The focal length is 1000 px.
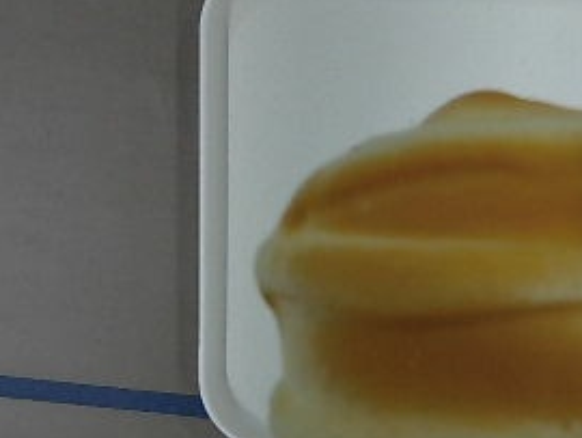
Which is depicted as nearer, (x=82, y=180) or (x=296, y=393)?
(x=296, y=393)

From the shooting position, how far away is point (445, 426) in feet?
0.377

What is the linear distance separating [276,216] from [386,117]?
6.6cm

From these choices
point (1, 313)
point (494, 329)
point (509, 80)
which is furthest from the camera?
point (1, 313)

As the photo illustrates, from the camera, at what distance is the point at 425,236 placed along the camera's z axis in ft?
0.390

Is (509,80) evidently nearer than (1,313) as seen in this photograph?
Yes

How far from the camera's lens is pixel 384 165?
4.96 inches

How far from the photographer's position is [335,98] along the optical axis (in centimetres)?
43.8

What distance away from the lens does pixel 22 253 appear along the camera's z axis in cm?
46.3

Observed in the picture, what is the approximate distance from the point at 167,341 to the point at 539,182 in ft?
1.182

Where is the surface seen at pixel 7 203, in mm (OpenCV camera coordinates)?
(-124, -7, 459)

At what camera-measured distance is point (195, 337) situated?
463 millimetres

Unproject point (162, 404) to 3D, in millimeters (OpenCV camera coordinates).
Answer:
(-58, 85, 470)

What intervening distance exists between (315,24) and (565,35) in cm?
10.8

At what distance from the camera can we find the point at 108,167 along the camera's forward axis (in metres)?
0.453

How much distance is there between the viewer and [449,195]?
0.121 metres

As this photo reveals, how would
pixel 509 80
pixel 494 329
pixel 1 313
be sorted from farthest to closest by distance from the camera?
pixel 1 313 > pixel 509 80 > pixel 494 329

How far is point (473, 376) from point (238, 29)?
13.34 inches

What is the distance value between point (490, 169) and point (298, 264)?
0.026m

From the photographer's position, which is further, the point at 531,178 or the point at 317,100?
the point at 317,100

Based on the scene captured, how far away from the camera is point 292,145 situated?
0.442 meters

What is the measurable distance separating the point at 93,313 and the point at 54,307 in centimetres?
1.7

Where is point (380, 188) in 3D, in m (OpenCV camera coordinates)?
(0.011, -0.004, 0.124)
